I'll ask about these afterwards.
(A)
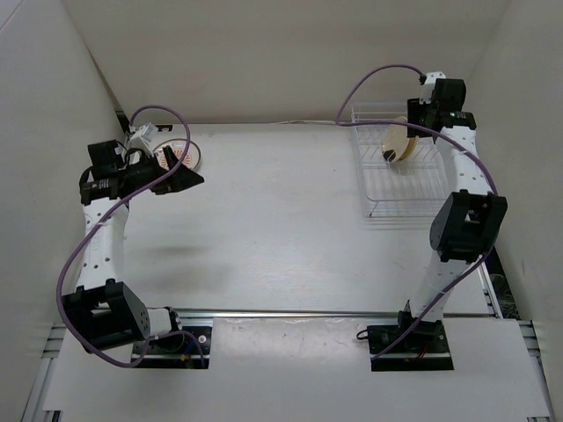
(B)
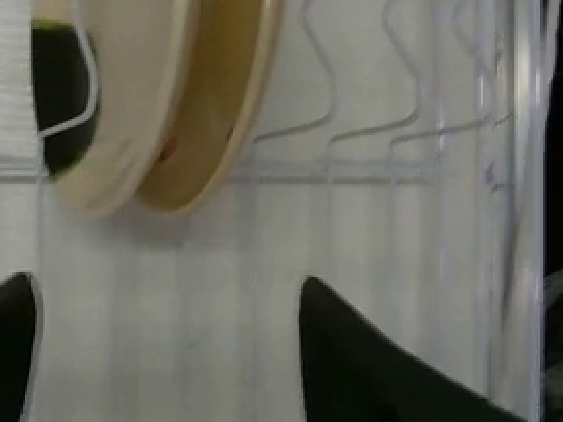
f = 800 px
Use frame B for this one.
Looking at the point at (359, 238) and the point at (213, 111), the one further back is the point at (359, 238).
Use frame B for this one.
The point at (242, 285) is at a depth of 363 mm.
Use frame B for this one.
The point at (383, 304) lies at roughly 379 mm from the camera.
